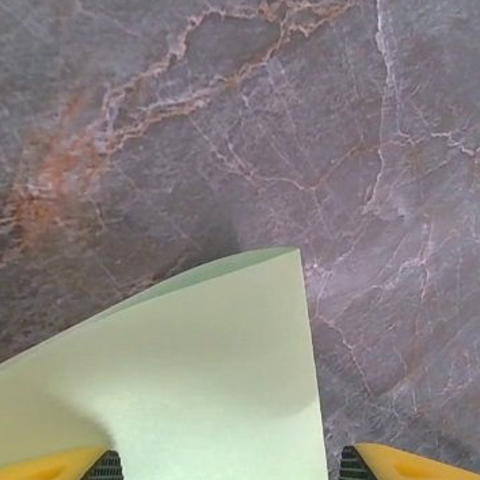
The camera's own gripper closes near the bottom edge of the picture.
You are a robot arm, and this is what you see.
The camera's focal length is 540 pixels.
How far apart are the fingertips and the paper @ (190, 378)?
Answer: 1.6 centimetres
